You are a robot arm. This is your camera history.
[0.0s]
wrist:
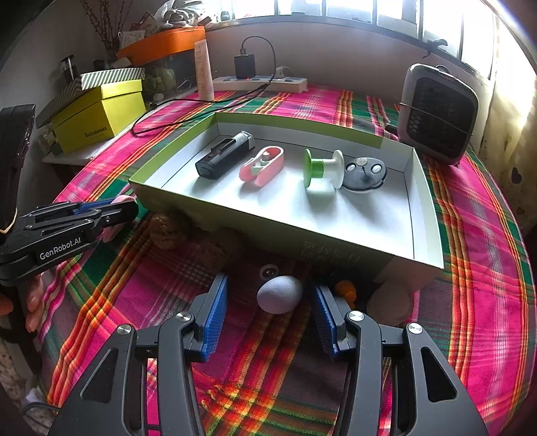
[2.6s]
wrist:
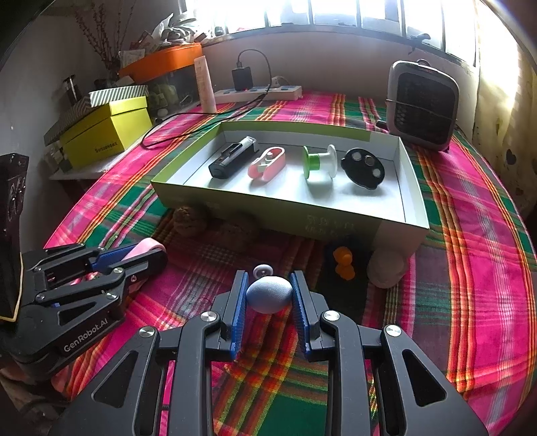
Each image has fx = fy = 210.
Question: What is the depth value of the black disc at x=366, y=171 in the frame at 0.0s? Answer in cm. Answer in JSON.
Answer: {"estimate_cm": 15.9}

